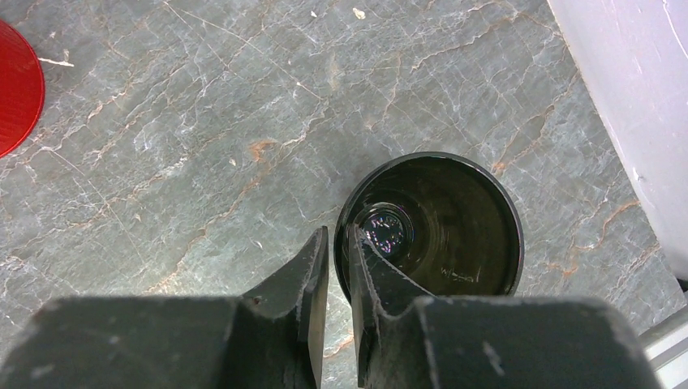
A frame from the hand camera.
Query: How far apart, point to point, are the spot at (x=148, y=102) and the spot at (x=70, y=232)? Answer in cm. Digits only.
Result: 10.0
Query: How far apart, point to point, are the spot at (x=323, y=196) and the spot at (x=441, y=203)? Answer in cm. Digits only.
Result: 9.0
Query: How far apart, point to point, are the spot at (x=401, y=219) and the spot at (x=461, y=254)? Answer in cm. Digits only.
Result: 4.5
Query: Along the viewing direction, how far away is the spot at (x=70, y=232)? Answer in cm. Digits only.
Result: 22.9
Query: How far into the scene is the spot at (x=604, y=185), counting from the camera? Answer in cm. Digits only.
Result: 28.4
